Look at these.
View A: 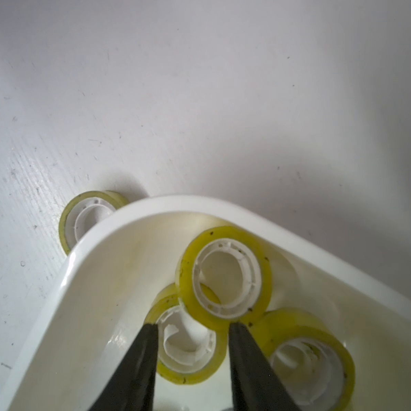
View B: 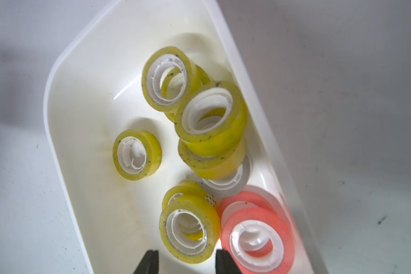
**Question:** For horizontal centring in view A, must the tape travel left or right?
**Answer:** right

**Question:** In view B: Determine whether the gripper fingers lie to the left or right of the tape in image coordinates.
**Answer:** right

